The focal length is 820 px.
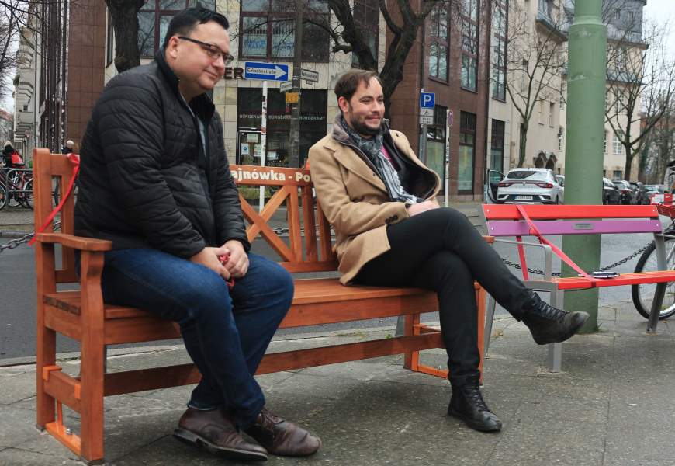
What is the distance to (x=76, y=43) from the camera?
33.3 meters

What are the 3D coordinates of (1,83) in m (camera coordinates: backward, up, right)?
(-38.44, 7.01, -15.75)

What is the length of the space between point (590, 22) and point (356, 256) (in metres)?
3.13

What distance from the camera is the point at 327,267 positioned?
15.2 ft

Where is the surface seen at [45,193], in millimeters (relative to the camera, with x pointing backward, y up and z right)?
(-3439, 165, -1227)

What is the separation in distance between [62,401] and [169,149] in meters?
1.08

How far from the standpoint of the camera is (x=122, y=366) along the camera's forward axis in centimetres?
476

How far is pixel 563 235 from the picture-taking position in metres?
5.81

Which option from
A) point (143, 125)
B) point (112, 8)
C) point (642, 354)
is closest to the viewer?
point (143, 125)

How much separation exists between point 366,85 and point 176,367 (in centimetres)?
183

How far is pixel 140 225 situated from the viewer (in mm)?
3111

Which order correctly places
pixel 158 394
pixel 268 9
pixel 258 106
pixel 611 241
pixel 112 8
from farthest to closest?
pixel 258 106 > pixel 268 9 > pixel 611 241 > pixel 112 8 > pixel 158 394

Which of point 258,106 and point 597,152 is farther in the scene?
point 258,106

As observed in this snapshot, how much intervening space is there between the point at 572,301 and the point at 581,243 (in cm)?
43

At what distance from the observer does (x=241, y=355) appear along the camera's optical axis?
120 inches

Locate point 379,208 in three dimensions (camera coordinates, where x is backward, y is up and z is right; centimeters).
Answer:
(-408, 12, 21)

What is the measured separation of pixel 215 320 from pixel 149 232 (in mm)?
441

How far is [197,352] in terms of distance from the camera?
3.05m

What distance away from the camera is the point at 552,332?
153 inches

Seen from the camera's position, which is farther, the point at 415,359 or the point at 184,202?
the point at 415,359

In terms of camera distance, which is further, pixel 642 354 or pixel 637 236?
pixel 637 236

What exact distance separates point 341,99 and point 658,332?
334 cm

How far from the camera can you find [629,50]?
4572 cm
